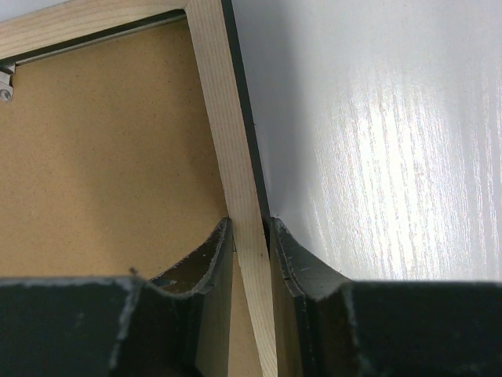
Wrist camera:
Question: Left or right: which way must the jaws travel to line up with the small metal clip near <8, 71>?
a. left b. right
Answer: a. left

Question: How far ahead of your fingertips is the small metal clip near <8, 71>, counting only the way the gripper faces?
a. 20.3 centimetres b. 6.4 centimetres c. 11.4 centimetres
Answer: b. 6.4 centimetres

